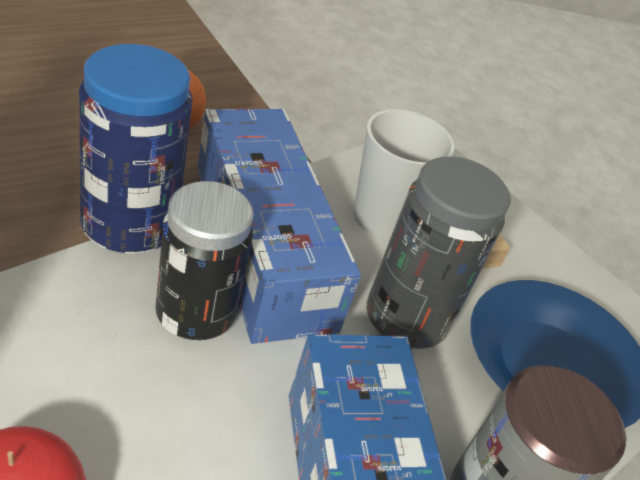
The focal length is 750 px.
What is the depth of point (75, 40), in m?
0.811
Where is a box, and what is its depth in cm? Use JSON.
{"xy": [287, 226], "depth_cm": 56.6}
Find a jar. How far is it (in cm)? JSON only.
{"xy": [203, 259], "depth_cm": 49.4}
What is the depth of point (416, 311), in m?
0.562
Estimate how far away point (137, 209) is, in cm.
56.8
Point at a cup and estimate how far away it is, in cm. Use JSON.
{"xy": [391, 170], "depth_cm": 62.5}
